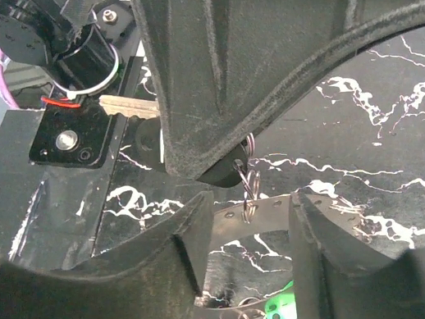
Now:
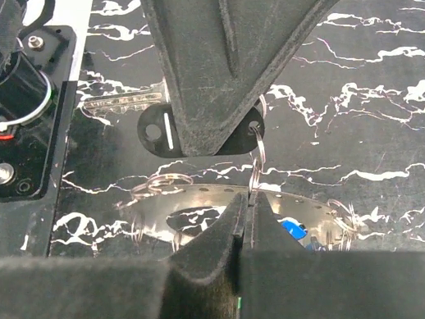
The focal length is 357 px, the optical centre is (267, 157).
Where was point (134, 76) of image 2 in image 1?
hidden
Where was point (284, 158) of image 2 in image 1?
[341, 156]
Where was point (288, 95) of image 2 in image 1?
[353, 89]
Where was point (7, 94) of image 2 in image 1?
[78, 65]
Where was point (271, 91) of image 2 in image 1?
[334, 85]
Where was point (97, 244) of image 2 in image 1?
[145, 220]
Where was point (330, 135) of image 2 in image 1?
[394, 137]
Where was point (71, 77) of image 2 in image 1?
[138, 53]
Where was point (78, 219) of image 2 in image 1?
[130, 192]
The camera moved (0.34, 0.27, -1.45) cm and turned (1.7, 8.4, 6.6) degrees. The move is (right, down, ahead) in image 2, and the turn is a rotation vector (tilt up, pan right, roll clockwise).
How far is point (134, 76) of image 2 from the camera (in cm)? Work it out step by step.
Same point in image 1: hidden, so can't triangulate
Depth ≈ 36.5 cm
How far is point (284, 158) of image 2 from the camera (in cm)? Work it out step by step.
Same point in image 1: (341, 156)
Lens distortion: small
With the camera's turn undone = (341, 156) rotated by (-1.7, -8.4, -6.6) degrees = (288, 161)
Disparity in x = 288 - 284 = 4 px, too small to triangulate
Depth ≈ 33.1 cm
